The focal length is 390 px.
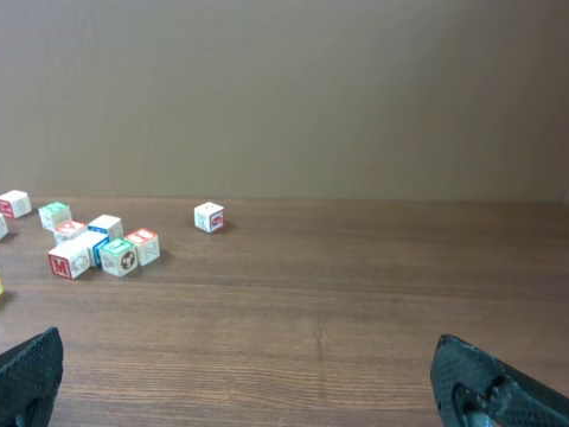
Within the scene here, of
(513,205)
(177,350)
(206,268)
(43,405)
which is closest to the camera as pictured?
(43,405)

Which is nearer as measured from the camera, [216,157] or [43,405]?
[43,405]

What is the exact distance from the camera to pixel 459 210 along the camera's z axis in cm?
63.0

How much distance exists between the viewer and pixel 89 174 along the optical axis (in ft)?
1.972

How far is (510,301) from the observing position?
426 millimetres

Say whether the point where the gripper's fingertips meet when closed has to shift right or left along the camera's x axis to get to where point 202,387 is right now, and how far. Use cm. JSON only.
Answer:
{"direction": "left", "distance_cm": 5.6}

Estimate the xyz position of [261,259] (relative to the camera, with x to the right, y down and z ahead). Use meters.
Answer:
(-0.029, 0.056, 0.469)

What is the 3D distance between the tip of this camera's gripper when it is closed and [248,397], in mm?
227

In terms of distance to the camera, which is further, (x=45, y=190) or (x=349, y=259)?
(x=45, y=190)

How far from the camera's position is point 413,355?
13.65 inches

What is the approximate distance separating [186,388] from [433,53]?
53.9 cm

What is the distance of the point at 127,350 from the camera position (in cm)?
32.6

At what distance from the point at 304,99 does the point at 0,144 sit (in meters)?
0.483

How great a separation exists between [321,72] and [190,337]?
1.349 ft

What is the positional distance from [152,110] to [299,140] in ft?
0.756

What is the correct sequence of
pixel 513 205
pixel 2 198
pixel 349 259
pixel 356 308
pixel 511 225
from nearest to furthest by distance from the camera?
pixel 356 308 → pixel 349 259 → pixel 2 198 → pixel 511 225 → pixel 513 205

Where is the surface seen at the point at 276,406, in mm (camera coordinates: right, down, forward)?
(-6, 145, 290)

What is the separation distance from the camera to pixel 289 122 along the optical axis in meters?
0.593

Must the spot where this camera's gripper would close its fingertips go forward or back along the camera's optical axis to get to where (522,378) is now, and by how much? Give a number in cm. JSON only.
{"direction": "back", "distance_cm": 2.0}

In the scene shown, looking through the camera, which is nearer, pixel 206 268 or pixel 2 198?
pixel 206 268

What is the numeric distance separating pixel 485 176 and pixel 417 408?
18.55 inches

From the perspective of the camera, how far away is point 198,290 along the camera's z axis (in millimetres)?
408

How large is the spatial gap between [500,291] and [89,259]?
0.461m

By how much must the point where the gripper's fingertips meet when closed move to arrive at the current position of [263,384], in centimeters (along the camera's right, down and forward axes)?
(-0.8, 10.2, 21.2)

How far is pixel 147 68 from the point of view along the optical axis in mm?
541

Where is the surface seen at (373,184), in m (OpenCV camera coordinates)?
(0.145, -0.048, 0.648)

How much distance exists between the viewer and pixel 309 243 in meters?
0.512
